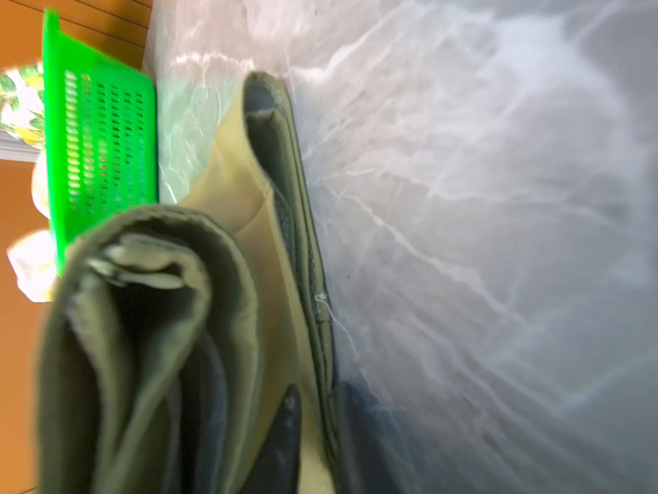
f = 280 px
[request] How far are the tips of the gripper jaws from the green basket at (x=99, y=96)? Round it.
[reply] approx 14 in
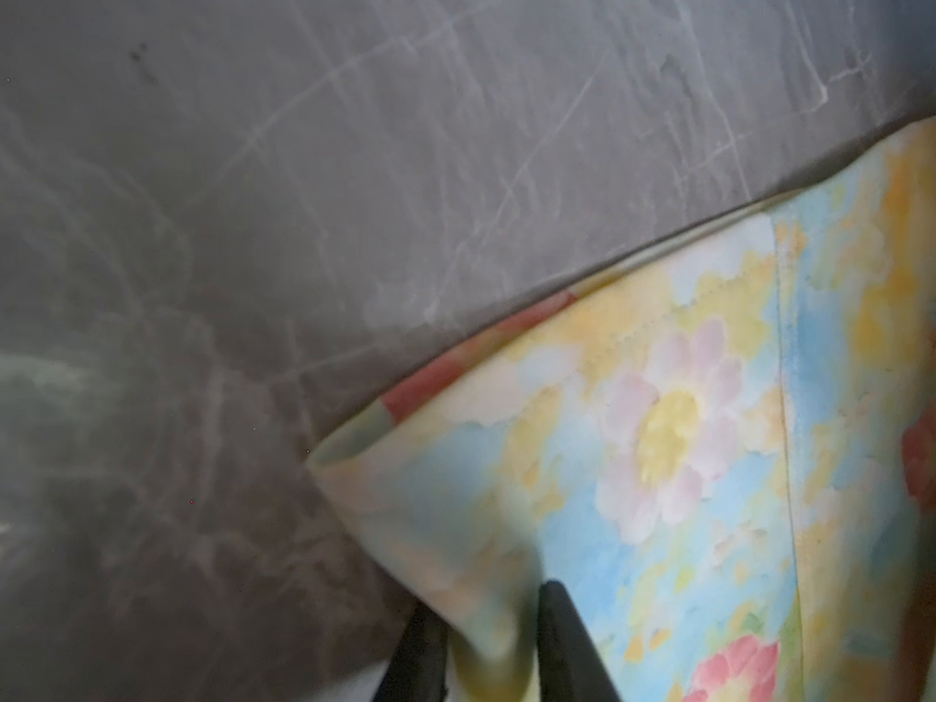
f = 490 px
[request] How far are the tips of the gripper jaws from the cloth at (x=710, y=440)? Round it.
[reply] approx 3 in
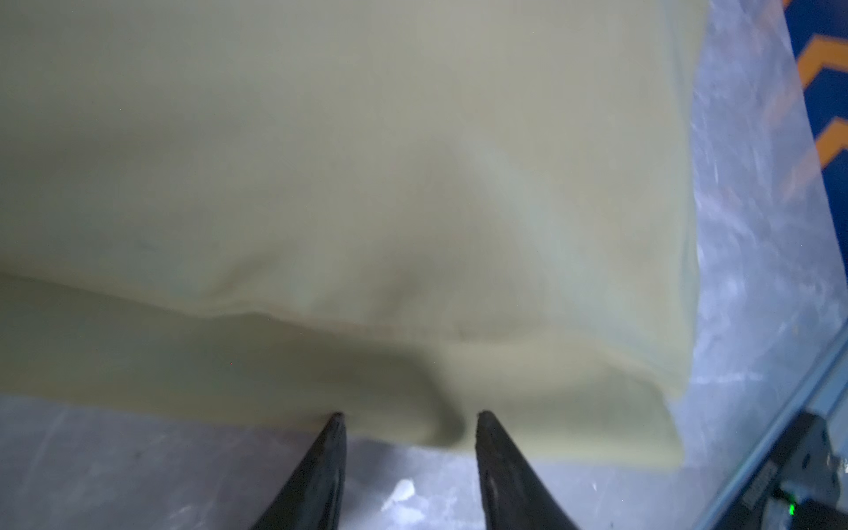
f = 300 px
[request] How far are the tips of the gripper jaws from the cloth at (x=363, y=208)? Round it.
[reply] approx 3 in
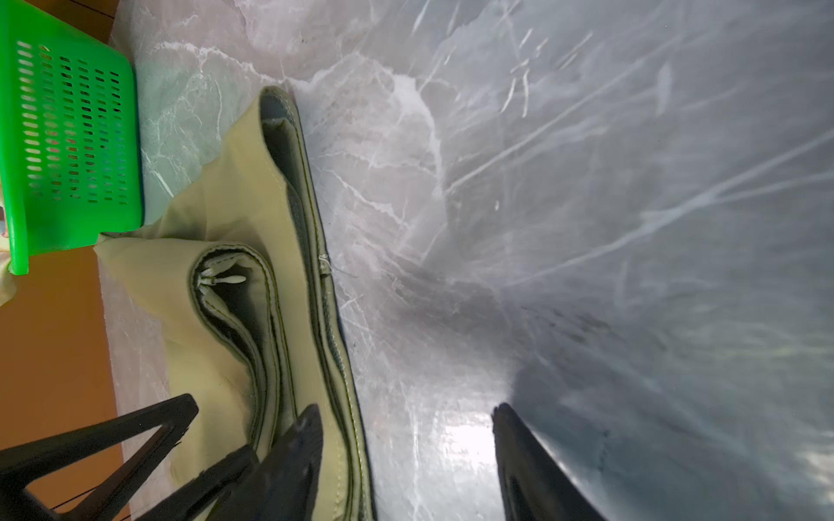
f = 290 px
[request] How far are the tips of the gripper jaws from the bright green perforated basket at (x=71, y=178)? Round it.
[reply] approx 16 in
